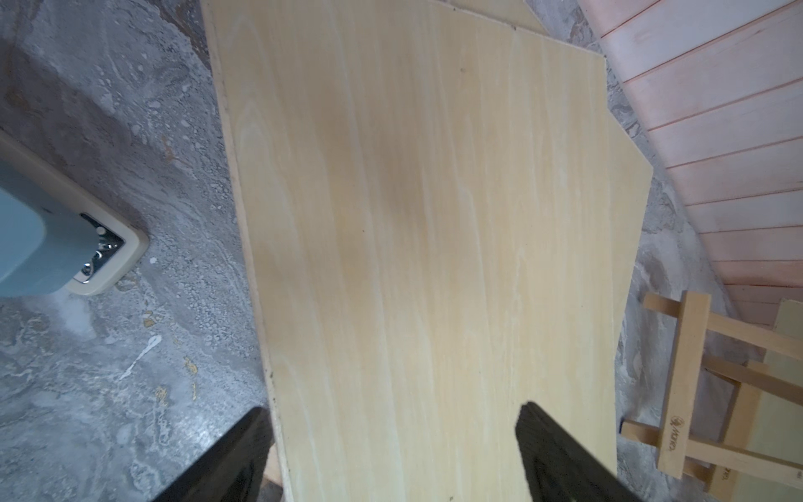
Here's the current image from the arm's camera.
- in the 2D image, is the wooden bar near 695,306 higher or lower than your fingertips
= Higher
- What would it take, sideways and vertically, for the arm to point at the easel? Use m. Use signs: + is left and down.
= (-0.341, 0.211)
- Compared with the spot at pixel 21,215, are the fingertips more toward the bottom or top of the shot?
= Bottom
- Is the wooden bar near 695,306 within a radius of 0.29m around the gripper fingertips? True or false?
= False
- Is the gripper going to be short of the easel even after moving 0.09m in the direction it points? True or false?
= True
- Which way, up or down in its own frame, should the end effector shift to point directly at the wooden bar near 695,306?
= down
